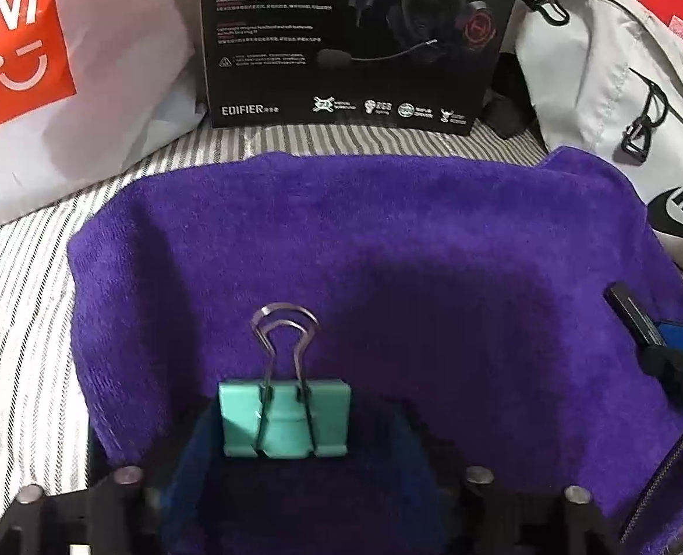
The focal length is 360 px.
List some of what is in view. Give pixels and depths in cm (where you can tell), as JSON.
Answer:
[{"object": "black headset box", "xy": [367, 20], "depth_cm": 18.9}, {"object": "teal binder clip", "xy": [286, 422], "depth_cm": 10.6}, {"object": "purple towel", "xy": [425, 271], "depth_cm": 16.9}, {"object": "white Miniso bag", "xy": [18, 61]}]

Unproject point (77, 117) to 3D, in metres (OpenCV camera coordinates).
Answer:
(-0.132, -0.088, 0.135)

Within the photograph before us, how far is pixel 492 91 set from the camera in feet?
1.045

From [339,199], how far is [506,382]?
0.368ft

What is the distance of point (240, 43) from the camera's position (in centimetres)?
18.8

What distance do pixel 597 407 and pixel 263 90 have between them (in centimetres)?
27.5

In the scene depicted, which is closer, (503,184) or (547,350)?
(547,350)

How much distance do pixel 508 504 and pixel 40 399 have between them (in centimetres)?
17.6

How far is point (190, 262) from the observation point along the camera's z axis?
5.70 inches

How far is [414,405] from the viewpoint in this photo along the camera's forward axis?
0.422ft

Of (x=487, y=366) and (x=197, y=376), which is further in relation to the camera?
(x=487, y=366)

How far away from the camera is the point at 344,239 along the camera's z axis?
6.71 inches

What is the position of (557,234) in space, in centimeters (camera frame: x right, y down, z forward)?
(14.3, -3.1, 20.4)

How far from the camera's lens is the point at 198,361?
0.126 m

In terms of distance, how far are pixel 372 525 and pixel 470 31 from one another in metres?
0.291

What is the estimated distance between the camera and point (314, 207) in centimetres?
16.4

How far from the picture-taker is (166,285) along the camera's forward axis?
132 mm

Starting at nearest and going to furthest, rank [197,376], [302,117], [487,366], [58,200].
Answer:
[197,376]
[487,366]
[58,200]
[302,117]
